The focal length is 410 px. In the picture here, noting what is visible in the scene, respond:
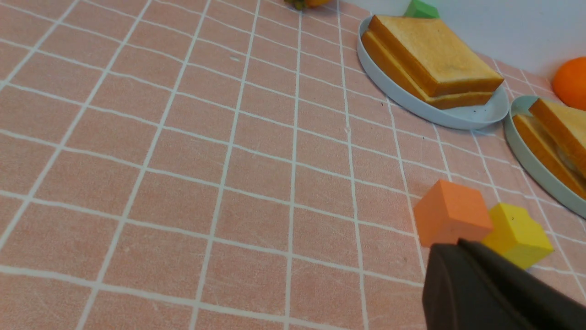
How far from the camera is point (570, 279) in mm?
353

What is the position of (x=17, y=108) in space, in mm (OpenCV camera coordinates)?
(-184, -40, 273)

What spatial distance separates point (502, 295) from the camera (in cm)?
8.6

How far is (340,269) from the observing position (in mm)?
294

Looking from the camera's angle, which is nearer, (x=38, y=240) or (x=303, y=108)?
(x=38, y=240)

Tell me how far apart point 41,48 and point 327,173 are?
247mm

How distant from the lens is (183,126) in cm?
32.8

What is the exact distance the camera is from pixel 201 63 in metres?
0.398

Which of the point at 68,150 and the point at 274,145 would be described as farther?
the point at 274,145

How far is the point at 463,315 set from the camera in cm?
8.0

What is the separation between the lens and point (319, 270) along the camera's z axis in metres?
0.286

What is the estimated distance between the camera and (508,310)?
0.265 feet

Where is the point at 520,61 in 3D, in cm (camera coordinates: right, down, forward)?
(32.8, -15.9, 60.8)

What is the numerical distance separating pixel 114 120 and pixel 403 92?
10.81 inches

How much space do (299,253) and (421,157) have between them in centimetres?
18.8

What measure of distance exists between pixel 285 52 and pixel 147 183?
25.4 cm

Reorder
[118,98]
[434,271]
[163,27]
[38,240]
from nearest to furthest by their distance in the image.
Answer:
[434,271], [38,240], [118,98], [163,27]

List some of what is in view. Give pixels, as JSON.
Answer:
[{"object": "slices", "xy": [567, 158]}]
